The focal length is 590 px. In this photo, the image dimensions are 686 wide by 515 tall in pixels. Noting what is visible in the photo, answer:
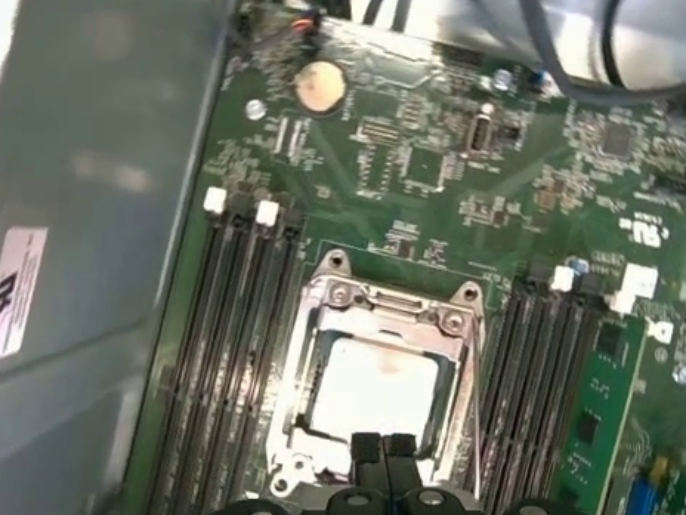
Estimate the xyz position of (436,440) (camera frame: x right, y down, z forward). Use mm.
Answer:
(38, 73, 237)

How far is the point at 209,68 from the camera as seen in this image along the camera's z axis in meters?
0.227

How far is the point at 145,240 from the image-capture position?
20.6 cm

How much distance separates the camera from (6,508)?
157mm

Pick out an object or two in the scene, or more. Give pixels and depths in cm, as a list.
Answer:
- cpu cover (391, 307): 23.3 cm

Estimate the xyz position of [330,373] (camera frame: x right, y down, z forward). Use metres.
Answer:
(-0.005, 0.045, 0.232)

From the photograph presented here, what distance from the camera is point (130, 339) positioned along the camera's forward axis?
0.708ft

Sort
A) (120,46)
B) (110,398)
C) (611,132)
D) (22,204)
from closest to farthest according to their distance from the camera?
(22,204), (120,46), (110,398), (611,132)

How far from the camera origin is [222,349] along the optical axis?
0.238 m

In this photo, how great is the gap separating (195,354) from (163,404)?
0.025 meters

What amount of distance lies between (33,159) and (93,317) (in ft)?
0.224

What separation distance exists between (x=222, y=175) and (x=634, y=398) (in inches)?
7.50

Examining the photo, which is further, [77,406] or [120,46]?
[77,406]

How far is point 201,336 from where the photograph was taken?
23.9cm

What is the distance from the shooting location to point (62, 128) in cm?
13.0

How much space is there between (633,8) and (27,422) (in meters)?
0.272

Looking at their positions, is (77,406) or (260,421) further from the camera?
(260,421)

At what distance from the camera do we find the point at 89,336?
0.177 metres
